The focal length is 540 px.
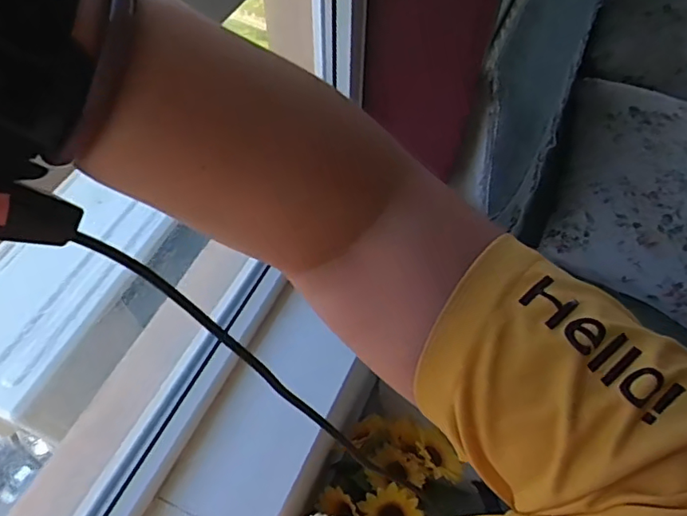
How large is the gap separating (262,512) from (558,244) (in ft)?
2.762

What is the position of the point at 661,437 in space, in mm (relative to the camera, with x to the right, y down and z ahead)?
(115, 65, 192)

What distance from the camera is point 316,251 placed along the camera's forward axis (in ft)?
0.732

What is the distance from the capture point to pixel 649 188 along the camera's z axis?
1.179 metres

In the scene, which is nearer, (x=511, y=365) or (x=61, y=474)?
(x=511, y=365)

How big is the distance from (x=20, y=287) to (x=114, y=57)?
0.806m

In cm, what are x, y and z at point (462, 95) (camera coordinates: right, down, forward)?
(17.2, -23.5, 77.2)

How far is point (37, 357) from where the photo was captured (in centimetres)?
77.0

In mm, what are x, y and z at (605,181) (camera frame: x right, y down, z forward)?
(591, -172, 1198)

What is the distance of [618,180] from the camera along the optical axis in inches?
46.68

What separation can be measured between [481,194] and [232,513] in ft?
2.000

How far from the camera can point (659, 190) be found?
117.6cm

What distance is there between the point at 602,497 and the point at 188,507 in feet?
1.817

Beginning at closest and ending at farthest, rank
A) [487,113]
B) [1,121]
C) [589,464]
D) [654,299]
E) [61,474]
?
[1,121] < [589,464] < [61,474] < [487,113] < [654,299]

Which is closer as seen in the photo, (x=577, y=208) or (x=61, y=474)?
(x=61, y=474)

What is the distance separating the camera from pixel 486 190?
896 mm

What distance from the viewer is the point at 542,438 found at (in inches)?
8.20

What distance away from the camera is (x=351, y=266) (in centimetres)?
22.3

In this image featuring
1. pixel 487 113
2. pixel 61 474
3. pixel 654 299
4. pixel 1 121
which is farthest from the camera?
pixel 654 299

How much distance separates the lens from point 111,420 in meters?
0.688

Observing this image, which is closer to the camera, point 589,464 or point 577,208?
point 589,464

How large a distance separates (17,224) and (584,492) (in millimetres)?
228

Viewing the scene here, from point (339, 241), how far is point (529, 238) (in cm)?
120.5
